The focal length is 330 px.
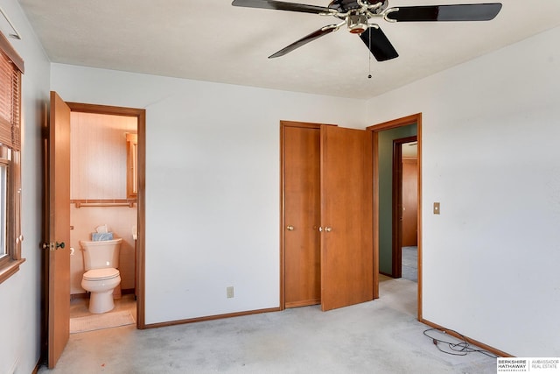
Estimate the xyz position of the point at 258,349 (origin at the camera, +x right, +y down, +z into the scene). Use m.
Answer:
(-0.17, 1.33, 2.69)

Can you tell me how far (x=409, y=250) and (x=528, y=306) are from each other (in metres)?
5.01

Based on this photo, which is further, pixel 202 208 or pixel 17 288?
pixel 202 208

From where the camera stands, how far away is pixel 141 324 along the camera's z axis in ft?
10.1

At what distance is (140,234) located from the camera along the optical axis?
122 inches

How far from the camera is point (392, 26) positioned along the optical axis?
2246 millimetres

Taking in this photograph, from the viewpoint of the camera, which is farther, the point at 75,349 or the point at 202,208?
the point at 202,208

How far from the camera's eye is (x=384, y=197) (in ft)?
16.7

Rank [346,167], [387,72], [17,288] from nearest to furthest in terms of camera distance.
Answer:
1. [17,288]
2. [387,72]
3. [346,167]

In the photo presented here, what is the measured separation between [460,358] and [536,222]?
1.16 m

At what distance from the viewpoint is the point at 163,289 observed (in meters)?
3.17

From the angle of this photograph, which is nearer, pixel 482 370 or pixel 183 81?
pixel 482 370

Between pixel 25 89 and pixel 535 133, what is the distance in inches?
137

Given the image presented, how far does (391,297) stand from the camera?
405 centimetres

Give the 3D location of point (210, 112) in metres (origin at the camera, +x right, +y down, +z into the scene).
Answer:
(-0.71, -0.76, 3.37)

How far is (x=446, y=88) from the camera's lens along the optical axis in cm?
306

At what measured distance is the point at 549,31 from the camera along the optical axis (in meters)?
2.29

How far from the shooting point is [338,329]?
310cm

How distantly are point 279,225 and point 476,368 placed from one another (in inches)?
82.5

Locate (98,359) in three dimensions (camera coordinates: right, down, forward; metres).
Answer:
(-1.39, 1.32, 2.52)

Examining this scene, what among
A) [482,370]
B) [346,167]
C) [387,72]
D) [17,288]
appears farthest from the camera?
[346,167]

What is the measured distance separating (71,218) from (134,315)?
1.49m

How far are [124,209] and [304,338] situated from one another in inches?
107
